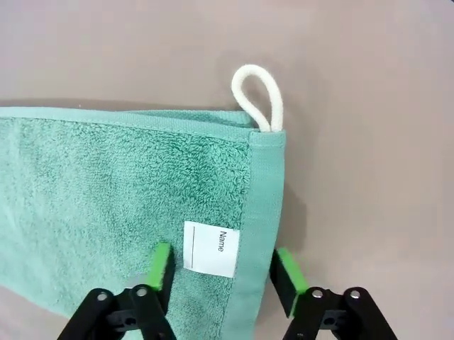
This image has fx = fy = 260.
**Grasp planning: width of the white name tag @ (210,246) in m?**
Approximately 0.028 m

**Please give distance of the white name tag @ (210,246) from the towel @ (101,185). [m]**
Approximately 0.067 m

